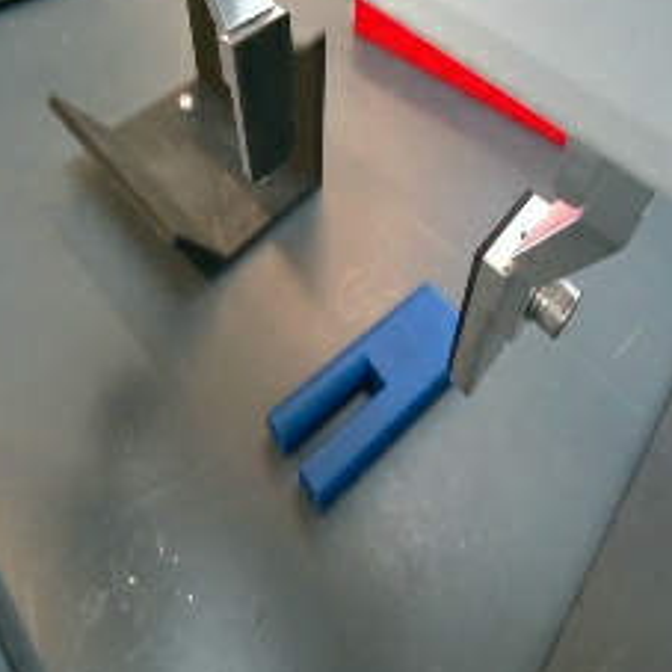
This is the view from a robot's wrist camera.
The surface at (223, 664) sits 17 centimetres from the camera.
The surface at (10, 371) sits 22 centimetres from the camera.
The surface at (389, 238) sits 28 centimetres from the camera.
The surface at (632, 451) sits 22 centimetres from the camera.
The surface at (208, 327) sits 24 centimetres from the camera.
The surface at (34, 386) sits 22 centimetres from the camera.
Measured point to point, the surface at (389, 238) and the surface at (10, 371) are 20 centimetres apart.
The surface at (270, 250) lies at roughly 27 centimetres from the camera.
